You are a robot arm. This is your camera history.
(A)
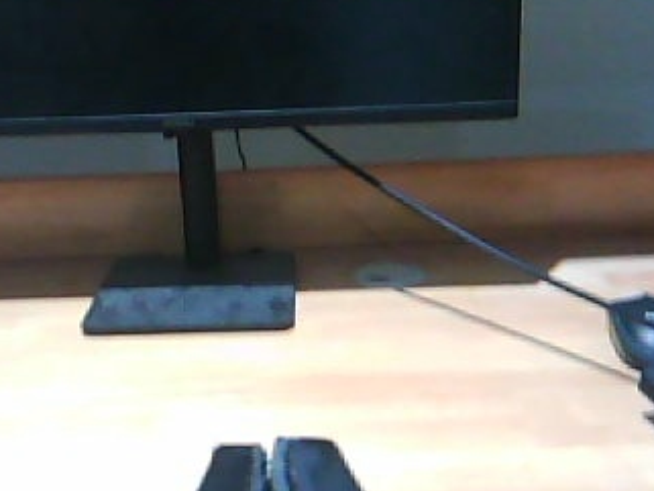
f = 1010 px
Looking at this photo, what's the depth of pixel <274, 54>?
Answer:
It's roughly 32.4 in from the lens.
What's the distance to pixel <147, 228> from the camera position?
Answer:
About 38.9 in.
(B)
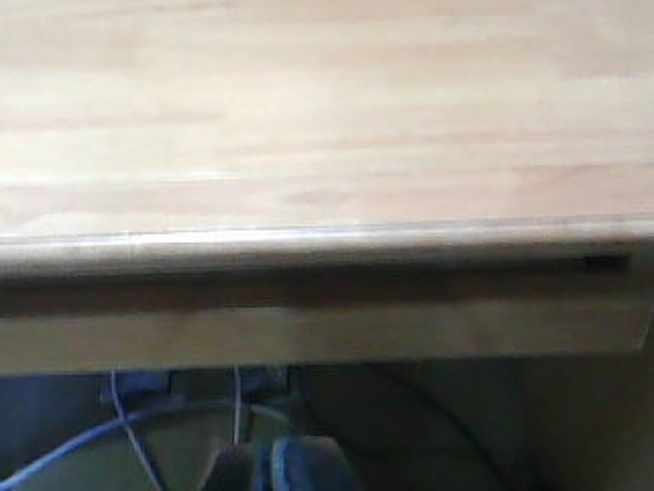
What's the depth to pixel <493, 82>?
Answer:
Close to 22.6 in.
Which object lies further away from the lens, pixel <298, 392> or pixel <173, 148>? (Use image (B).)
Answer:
Pixel <298, 392>, I'd say.
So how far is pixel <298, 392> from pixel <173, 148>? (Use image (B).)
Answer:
~34.0 in
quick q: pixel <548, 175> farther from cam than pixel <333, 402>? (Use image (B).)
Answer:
Nope.
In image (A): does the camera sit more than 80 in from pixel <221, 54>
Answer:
Nope.
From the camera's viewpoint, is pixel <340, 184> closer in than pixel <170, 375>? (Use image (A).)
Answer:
Nope.
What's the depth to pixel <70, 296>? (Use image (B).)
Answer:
20.7 in, roughly.
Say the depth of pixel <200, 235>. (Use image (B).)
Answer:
It's roughly 19.1 in from the lens.
